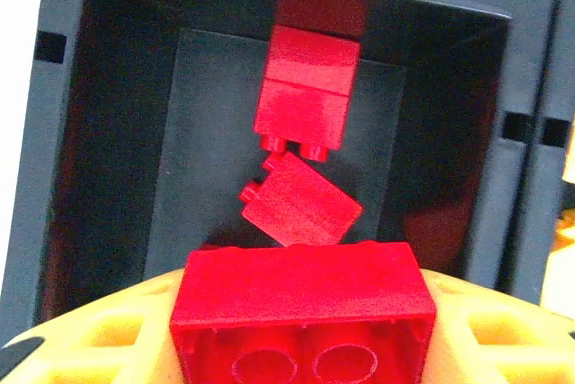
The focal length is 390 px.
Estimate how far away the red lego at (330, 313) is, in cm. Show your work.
Real size ≈ 4.6 cm
Edge pixels: (173, 313), (435, 313)
Apparent size = 435 − 173 = 262 px
Distance from the camera = focal length × real size / apparent size = 390 × 4.6 / 262 = 6.8 cm
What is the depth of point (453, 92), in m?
0.122
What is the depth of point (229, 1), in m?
0.119
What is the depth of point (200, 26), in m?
0.159
